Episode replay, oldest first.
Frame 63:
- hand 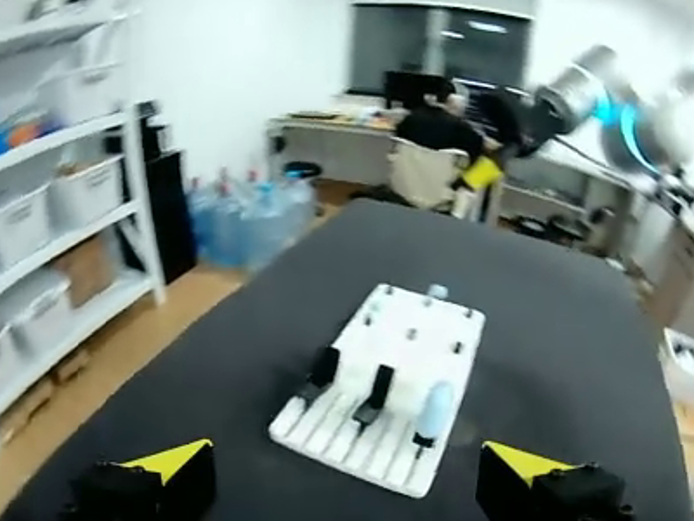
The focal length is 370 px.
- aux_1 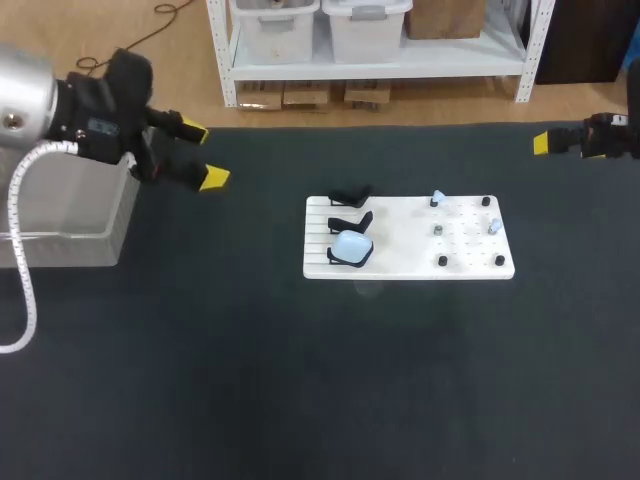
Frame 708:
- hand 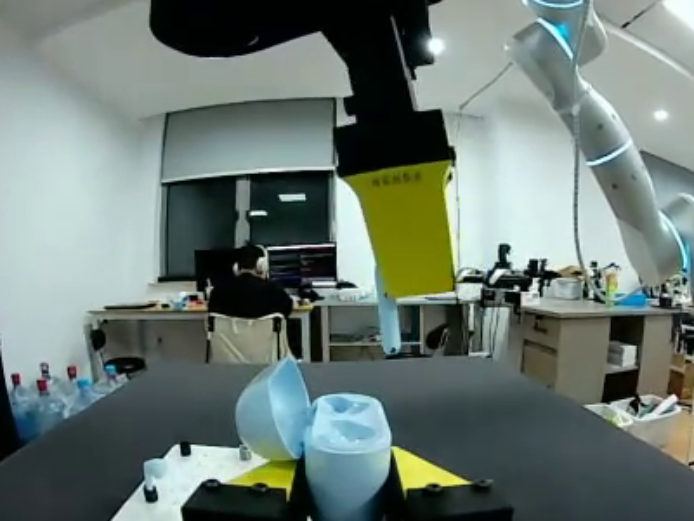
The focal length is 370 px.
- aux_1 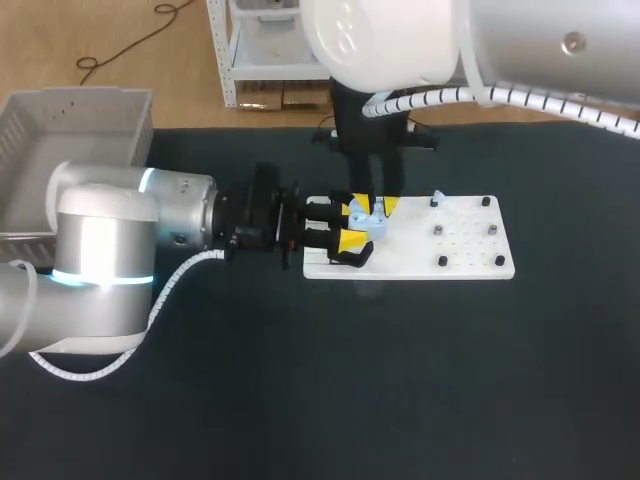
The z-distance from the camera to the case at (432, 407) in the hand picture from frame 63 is 29 centimeters.
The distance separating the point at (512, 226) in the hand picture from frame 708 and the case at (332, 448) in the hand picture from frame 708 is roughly 307 centimeters.
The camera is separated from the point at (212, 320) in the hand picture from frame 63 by 47 centimeters.
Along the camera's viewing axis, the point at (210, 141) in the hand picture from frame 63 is 225 centimeters out.
